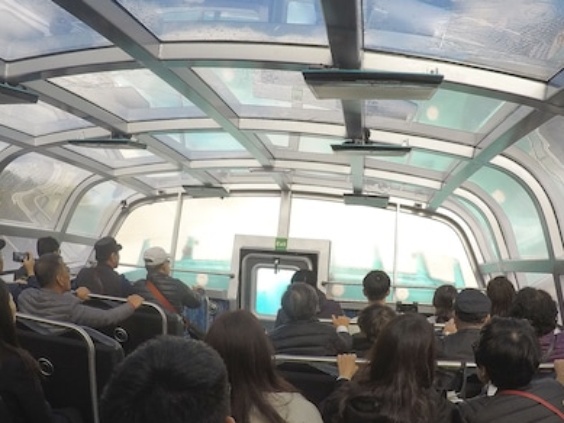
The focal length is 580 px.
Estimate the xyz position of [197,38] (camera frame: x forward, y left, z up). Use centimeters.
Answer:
(535, 77, 159)

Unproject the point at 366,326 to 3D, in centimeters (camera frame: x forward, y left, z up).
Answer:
(449, -65, -89)

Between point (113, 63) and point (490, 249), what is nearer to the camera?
point (113, 63)

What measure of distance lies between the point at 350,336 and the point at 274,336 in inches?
35.8

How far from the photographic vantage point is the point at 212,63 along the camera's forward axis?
18.0 ft

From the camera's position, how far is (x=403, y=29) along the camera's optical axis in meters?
4.59

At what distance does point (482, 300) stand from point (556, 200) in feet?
17.5

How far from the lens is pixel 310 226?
48.2ft

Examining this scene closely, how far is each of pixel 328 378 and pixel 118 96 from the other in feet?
17.2

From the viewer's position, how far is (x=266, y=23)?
4.87 m

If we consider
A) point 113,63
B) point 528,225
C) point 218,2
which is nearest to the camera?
point 218,2

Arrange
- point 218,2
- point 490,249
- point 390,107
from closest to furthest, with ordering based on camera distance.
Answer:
point 218,2
point 390,107
point 490,249

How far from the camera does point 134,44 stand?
5183 millimetres

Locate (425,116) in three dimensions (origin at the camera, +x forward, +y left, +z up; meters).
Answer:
(7.59, -1.89, 1.25)

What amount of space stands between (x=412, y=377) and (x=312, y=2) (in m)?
2.82

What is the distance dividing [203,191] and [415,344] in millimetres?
11558

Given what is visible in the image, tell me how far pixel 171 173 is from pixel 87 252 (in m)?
4.08

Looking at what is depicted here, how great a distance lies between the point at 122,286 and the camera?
23.5 feet

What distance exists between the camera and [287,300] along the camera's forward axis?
488cm

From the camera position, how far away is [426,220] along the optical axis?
49.3ft

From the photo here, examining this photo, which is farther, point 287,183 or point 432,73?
point 287,183

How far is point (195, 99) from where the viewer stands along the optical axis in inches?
270
